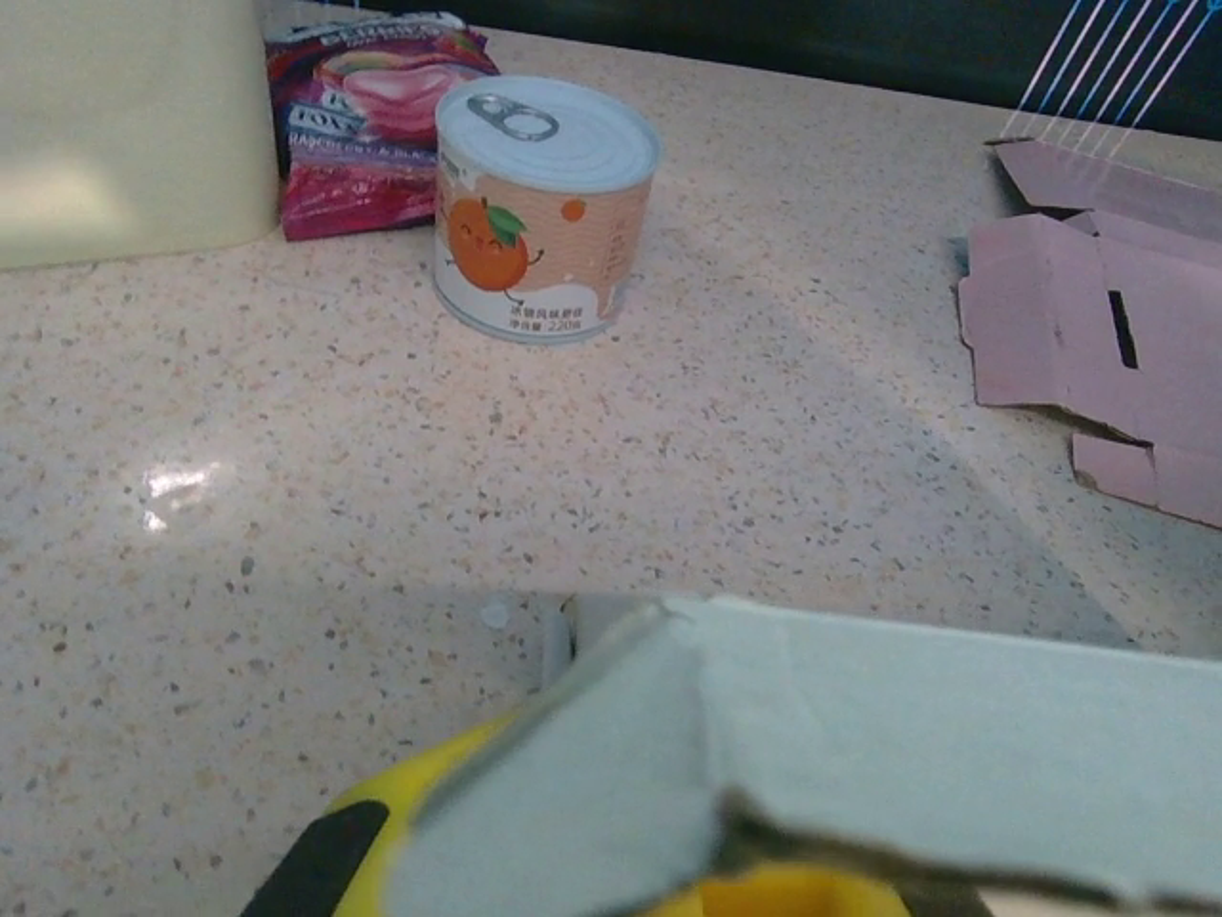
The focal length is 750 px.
Operator: Tell me how wide the can is. [inches] Just the number.
Robot: 2.7
Operator: At what distance from the camera does the can appear in inches? Just the number.
Robot: 9.2
